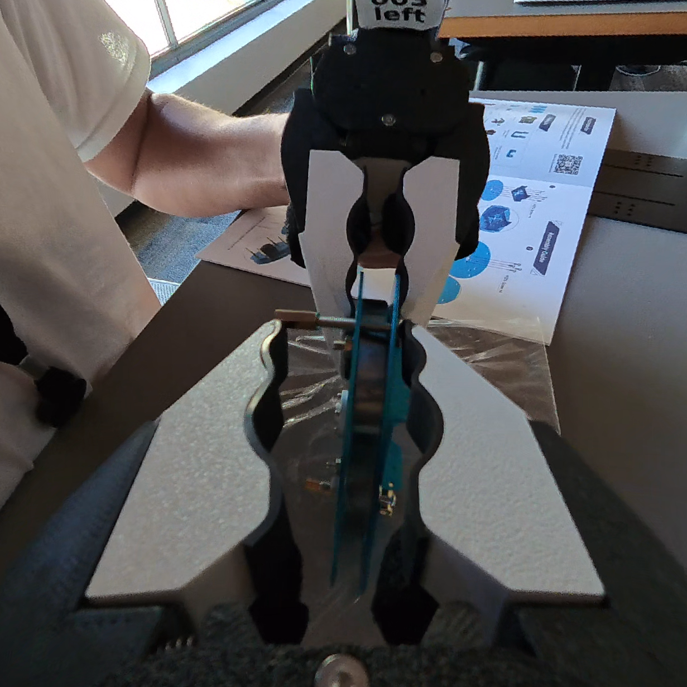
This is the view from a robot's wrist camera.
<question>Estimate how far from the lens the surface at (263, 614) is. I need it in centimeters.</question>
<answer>About 18.4 cm.</answer>
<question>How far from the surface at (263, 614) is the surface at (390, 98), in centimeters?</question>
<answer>About 23.5 cm.</answer>
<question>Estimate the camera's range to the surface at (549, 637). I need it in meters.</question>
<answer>About 0.055 m.</answer>
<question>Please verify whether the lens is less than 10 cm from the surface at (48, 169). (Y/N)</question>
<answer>N.</answer>
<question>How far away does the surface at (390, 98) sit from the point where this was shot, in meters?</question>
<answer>About 0.212 m.</answer>
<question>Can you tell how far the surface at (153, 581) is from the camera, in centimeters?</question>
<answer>About 6.2 cm.</answer>
